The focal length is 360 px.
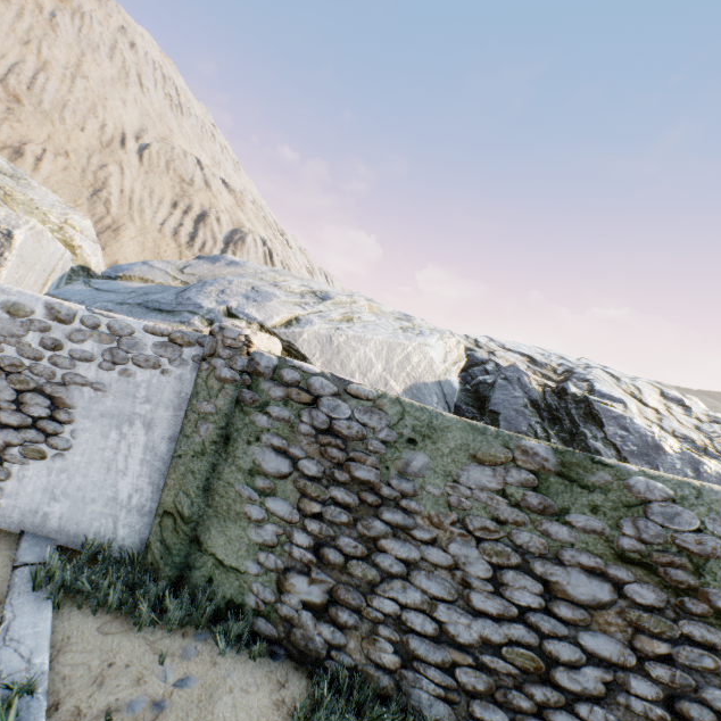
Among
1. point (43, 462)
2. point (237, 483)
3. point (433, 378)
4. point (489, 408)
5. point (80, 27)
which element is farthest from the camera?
point (80, 27)

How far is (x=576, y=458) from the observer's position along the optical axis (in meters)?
3.38

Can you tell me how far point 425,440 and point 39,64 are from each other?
5188cm

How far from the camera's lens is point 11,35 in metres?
33.7

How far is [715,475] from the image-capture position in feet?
16.1

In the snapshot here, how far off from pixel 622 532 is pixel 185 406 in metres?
4.82

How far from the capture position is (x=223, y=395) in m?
4.29

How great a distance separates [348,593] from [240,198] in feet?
162

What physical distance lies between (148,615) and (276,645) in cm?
135

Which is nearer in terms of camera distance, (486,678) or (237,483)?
(486,678)

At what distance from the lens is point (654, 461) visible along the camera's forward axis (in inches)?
205

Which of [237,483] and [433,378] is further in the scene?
[433,378]

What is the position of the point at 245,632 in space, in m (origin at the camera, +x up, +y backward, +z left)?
(-2.90, -3.87, 1.23)

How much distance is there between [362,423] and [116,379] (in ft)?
10.6

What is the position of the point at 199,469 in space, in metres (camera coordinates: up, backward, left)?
(-1.28, -4.27, 1.89)

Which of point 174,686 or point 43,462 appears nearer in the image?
point 174,686

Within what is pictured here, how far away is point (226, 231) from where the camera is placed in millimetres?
35243

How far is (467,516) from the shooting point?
3550 mm

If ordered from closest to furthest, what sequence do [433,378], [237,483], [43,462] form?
1. [237,483]
2. [43,462]
3. [433,378]

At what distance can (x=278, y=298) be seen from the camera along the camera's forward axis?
7.25m

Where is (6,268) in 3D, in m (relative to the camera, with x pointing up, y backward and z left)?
(1.64, -6.57, 6.37)

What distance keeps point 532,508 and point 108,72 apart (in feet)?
204

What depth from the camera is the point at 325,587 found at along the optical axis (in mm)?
3820
